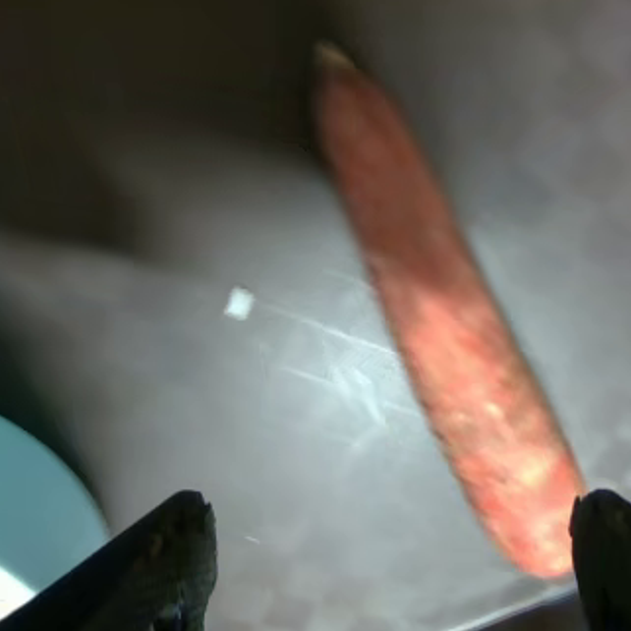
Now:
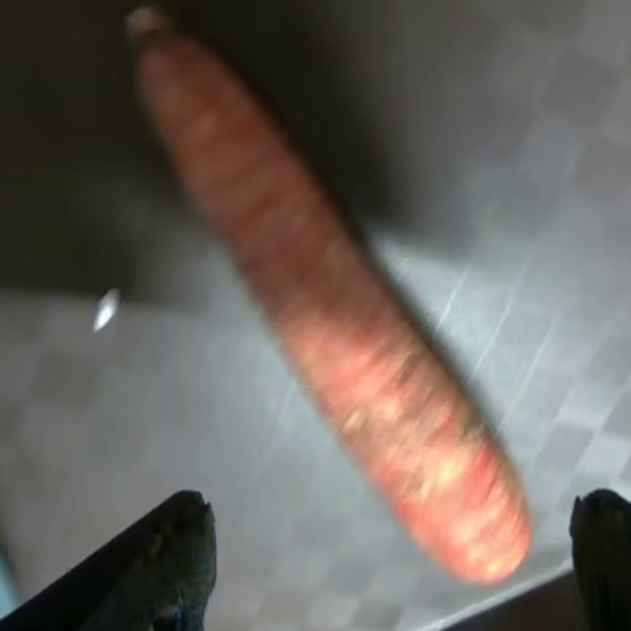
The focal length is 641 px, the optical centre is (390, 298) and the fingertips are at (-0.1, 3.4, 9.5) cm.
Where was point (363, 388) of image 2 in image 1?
[472, 389]
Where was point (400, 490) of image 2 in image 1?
[489, 484]
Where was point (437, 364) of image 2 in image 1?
[529, 375]
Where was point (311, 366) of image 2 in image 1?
[425, 365]
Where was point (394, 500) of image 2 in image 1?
[482, 493]
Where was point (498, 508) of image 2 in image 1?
[569, 508]
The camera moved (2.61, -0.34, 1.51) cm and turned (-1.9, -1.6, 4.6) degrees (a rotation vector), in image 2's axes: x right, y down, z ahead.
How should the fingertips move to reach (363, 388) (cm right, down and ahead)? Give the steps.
In image 1: (472, 389)
Lens distortion: small
With the camera's turn undone = (472, 389) rotated by (1.9, 1.6, -4.6) degrees = (496, 360)
Shift in x = 496 - 363 = 133 px
Pixels from centre = 496 - 390 = 106 px
Depth = (focal length * move right - pixels from centre * move ahead) / shift = (641 * 2.61 - 106 * 1.51) / 133 = (1673.01 - 160.06) / 133 = 1512.95 / 133 = 11.4 cm
Right of the camera = (x - centre x) * depth / focal length = (363 - 390) * 11.4 / 641 = -0.5 cm
Down from the camera = (y - centre y) * depth / focal length = (388 - 298) * 11.4 / 641 = 1.6 cm
From the fingertips = (right, down, depth) - fingertips = (-0.5, 1.6, 11.4) - (-0.1, 3.4, 9.5) = (-0.4, -1.8, 1.9) cm
Between the fingers? no
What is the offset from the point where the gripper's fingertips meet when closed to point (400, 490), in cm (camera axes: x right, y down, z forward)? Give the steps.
In image 1: (489, 484)
Lens distortion: small
With the camera's turn undone = (489, 484) rotated by (1.9, 1.6, -4.6) degrees = (520, 453)
Shift in x = 520 - 400 = 120 px
Pixels from centre = 520 - 390 = 130 px
Depth = (focal length * move right - pixels from centre * move ahead) / shift = (641 * 2.61 - 130 * 1.51) / 120 = (1673.01 - 196.3) / 120 = 1476.71 / 120 = 12.3 cm
Right of the camera = (x - centre x) * depth / focal length = (400 - 390) * 12.3 / 641 = 0.2 cm
Down from the camera = (y - centre y) * depth / focal length = (490 - 298) * 12.3 / 641 = 3.7 cm
From the fingertips = (right, down, depth) - fingertips = (0.2, 3.7, 12.3) - (-0.1, 3.4, 9.5) = (0.3, 0.3, 2.8) cm
Between the fingers? no
